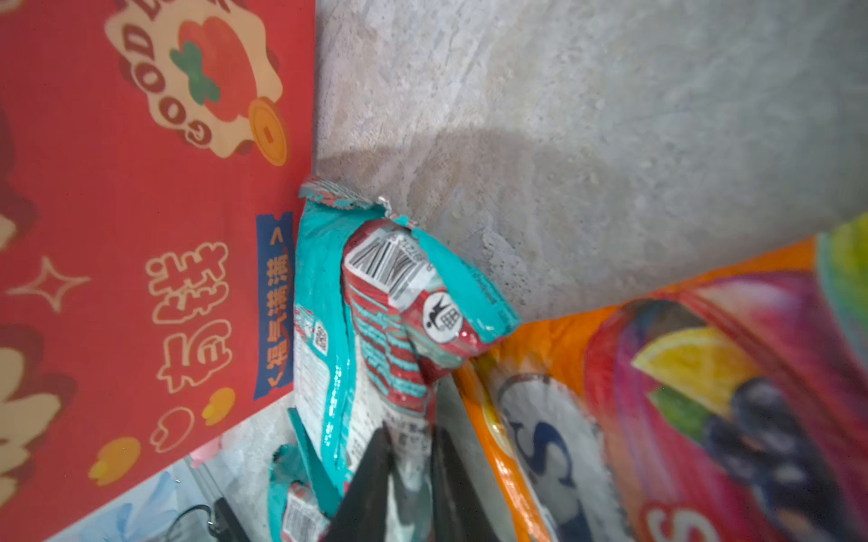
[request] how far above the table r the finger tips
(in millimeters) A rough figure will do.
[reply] 45 mm.
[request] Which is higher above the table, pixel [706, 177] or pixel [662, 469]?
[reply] Pixel [662, 469].
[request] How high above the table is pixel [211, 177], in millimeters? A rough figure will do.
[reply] 59 mm.
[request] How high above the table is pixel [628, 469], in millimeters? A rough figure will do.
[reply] 34 mm.
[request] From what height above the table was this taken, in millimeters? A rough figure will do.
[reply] 109 mm.
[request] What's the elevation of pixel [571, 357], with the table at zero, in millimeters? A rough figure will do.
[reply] 23 mm.
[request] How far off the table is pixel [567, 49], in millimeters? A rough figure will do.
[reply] 0 mm.
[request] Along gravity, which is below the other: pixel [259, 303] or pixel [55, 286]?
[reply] Pixel [259, 303].
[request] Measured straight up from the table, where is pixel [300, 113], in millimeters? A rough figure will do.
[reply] 17 mm.
